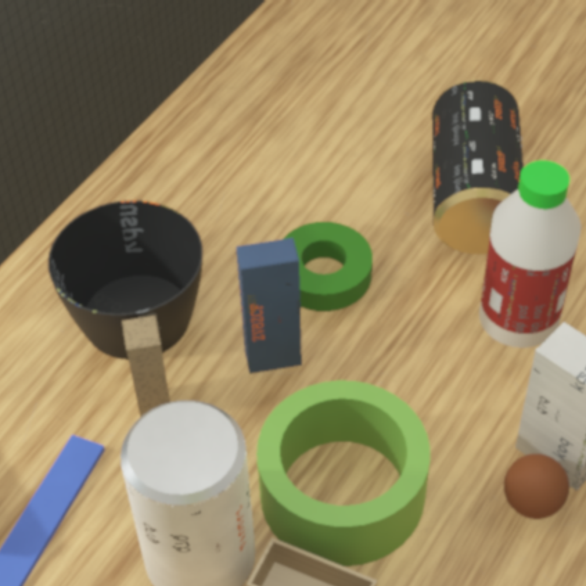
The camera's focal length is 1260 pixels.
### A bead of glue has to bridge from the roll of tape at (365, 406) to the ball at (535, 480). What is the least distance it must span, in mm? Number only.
47

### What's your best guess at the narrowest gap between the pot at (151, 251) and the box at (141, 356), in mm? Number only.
14

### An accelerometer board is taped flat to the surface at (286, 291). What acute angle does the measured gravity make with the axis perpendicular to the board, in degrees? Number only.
90

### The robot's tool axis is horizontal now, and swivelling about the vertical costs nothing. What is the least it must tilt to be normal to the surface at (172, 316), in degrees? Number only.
10

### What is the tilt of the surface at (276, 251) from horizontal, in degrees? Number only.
0

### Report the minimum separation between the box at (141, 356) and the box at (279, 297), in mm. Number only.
55

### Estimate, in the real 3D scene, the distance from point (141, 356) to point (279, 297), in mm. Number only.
93

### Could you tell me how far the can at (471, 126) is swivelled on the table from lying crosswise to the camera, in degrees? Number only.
87

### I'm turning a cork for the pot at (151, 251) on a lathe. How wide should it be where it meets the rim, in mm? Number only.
99

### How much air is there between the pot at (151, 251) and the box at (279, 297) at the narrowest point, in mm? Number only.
31

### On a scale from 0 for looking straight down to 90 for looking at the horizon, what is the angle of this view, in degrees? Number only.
40

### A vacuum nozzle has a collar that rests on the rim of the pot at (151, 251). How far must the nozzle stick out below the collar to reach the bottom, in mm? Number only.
62

